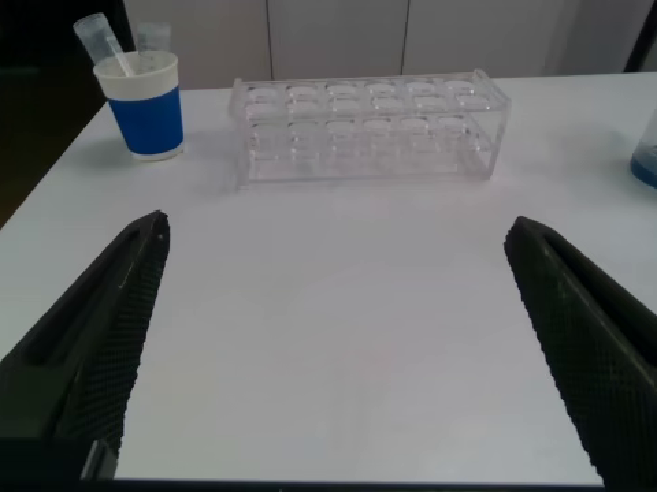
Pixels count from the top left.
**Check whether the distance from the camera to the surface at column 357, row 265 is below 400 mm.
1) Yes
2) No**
1)

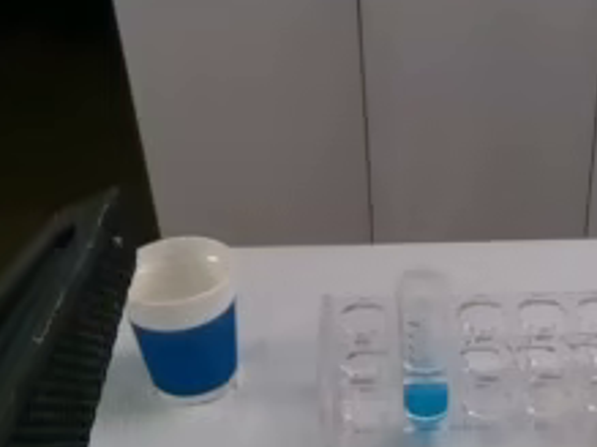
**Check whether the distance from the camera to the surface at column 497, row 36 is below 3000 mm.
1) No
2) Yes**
2)

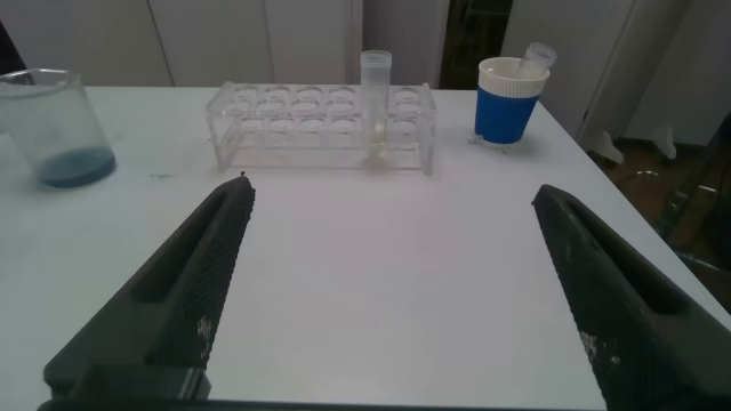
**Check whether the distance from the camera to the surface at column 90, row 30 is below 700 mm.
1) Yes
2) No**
2)

